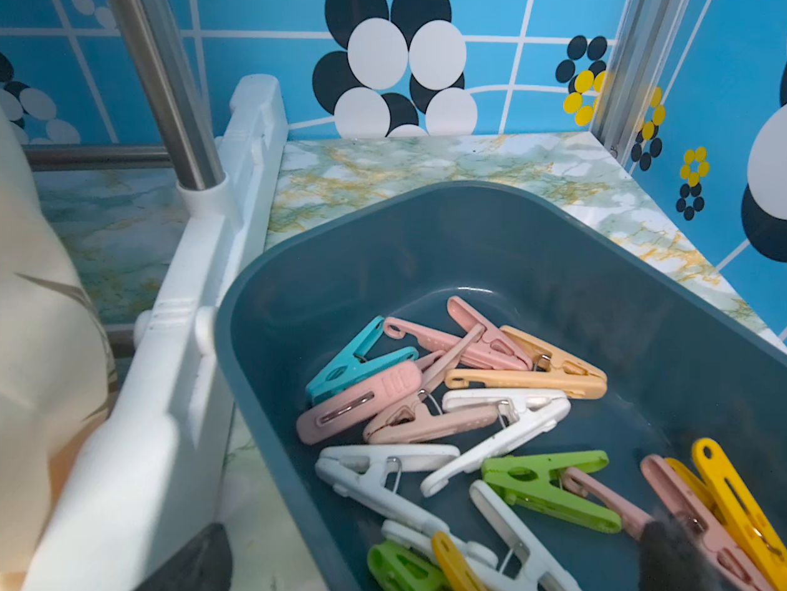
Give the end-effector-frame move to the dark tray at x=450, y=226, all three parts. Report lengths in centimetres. Right by 1.3 centimetres, up by 2.0 centimetres and forward by 17.1 centimetres
